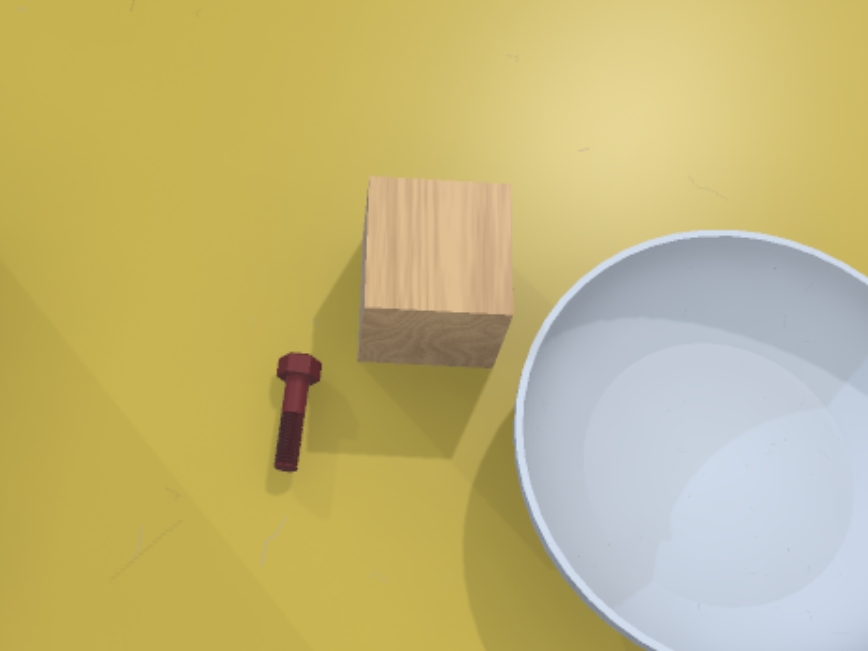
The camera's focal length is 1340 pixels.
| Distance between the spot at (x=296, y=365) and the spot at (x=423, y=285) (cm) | 3.3 cm |
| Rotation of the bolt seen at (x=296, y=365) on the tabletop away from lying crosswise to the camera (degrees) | 85 deg |
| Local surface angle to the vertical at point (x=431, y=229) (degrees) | 90 deg |
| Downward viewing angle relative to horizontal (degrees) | 67 deg |
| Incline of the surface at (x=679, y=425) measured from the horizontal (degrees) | 0 deg |
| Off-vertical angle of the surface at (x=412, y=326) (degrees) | 0 deg |
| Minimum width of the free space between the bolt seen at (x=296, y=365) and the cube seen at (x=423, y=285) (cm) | 0.8 cm |
